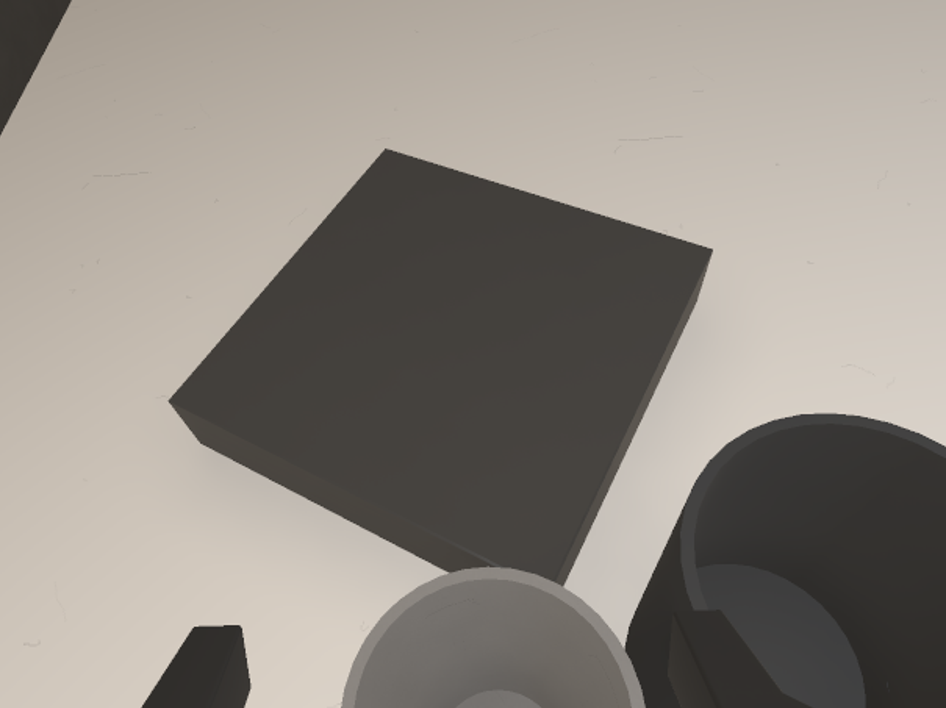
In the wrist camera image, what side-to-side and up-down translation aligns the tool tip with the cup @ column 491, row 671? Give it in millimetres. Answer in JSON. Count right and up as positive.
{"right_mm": 13, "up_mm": -85}

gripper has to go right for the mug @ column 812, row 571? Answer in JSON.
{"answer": true}

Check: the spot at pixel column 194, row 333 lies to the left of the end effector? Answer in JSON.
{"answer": true}

